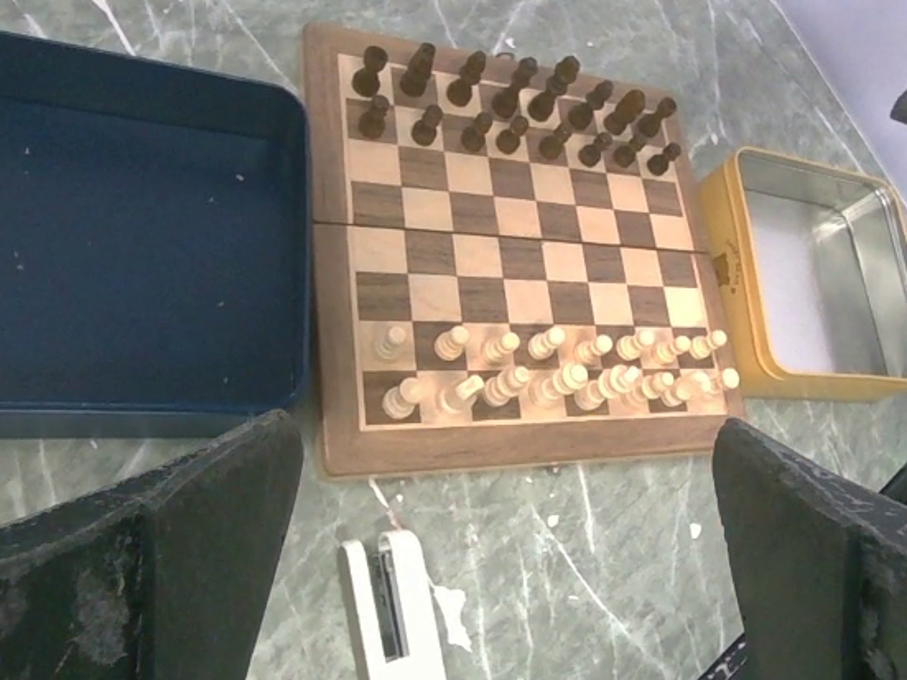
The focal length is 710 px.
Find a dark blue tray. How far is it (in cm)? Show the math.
Location: (76, 246)
Opposite edges: (74, 46), (74, 435)
Span in pixels = 435 - 46 = 389 px
Physical span ≈ 19.2 cm
Depth = focal length * physical span / span in pixels = 710 * 19.2 / 389 = 35.0 cm
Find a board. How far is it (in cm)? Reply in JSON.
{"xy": [489, 239], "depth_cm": 45.2}
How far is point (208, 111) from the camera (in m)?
0.40
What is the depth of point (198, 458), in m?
0.11
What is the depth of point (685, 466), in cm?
49.2
